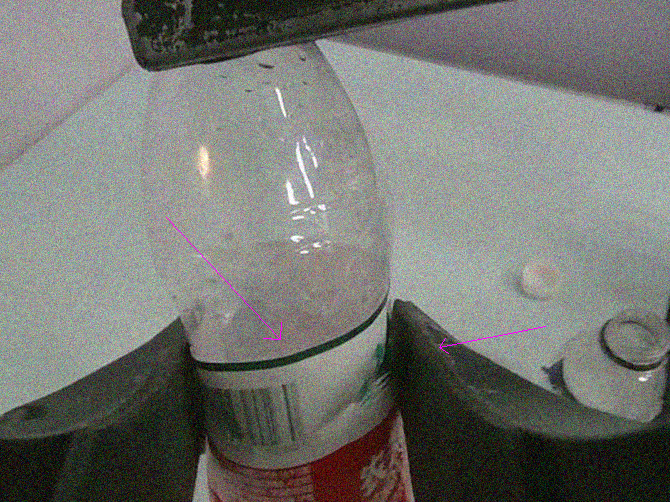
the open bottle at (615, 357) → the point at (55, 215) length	54.3 cm.
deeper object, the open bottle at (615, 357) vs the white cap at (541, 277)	The white cap.
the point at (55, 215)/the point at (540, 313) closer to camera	The point at (540, 313).
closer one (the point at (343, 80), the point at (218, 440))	The point at (218, 440).
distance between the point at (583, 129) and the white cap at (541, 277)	22.1 cm.
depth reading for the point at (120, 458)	7.6 cm.
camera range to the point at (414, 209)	53.3 cm.
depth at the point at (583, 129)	59.2 cm.
